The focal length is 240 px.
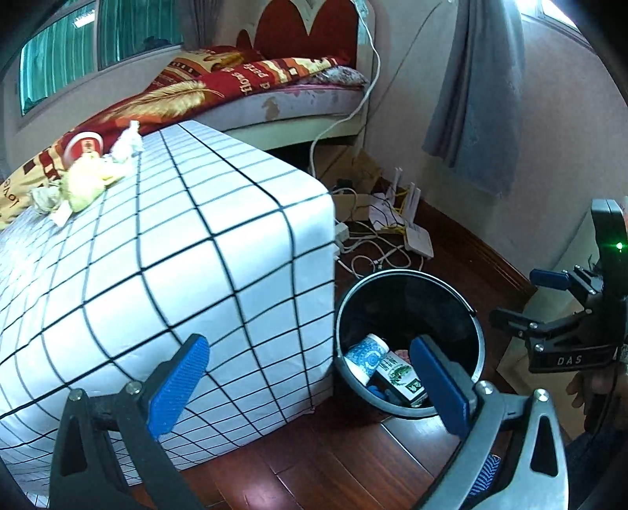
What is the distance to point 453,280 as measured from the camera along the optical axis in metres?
0.68

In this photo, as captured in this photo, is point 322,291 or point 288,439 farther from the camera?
point 288,439

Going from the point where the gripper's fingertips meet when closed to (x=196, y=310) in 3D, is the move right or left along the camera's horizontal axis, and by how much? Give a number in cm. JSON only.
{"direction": "left", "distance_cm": 6.4}

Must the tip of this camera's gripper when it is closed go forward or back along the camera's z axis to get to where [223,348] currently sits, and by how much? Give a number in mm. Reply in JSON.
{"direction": "forward", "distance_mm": 37}

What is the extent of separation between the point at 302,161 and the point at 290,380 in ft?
2.94

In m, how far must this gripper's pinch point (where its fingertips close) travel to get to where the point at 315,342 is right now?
0.12

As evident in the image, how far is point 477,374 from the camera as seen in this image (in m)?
0.24

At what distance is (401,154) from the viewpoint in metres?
0.84

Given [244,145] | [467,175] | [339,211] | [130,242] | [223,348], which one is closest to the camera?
[130,242]

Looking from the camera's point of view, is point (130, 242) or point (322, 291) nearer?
point (130, 242)

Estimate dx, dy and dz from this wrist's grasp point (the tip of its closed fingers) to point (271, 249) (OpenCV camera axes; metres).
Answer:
(-0.021, -0.046, 0.014)

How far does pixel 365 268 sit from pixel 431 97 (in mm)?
663

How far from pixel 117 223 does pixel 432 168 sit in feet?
3.07

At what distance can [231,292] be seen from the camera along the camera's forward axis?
0.457 ft

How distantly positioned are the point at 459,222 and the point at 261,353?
0.87 meters

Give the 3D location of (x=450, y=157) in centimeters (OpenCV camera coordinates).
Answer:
(41.8, -32.1, 55.0)

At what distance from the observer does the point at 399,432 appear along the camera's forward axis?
38.9 cm

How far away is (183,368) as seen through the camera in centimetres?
8.3

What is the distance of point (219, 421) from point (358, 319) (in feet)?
0.95

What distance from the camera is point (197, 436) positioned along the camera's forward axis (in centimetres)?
22.8

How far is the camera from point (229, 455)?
35.6 centimetres

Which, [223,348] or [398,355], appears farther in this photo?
[398,355]

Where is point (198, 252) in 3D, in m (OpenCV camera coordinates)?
(-0.059, -0.008, 0.123)

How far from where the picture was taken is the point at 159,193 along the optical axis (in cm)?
17.0

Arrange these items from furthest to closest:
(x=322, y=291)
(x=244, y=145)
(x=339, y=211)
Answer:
(x=339, y=211) > (x=244, y=145) > (x=322, y=291)

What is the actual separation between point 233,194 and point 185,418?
0.23 metres

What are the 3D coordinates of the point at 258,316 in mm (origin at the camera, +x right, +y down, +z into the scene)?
(-35, 36, 173)
